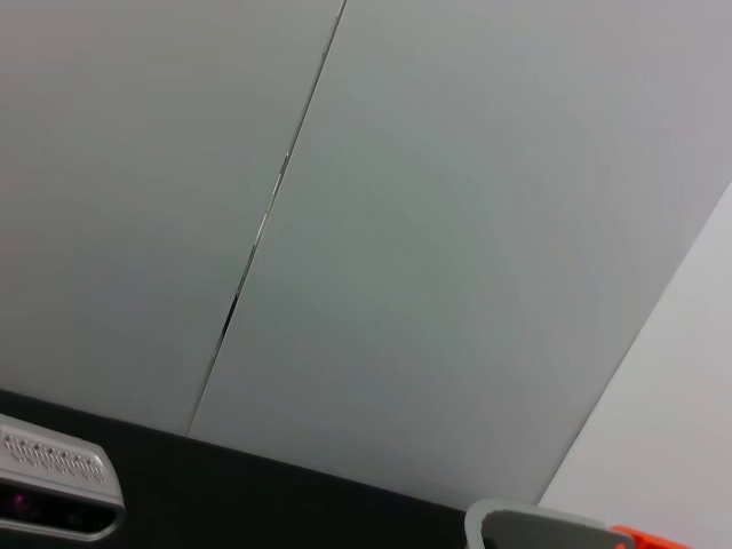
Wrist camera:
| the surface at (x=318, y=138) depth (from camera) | 23.7 in. |
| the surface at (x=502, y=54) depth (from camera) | 23.7 in. |
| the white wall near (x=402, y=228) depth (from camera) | 25.8 in. |
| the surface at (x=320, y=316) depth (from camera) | 26.7 in. |
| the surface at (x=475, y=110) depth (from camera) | 24.4 in. |
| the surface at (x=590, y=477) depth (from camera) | 30.5 in. |
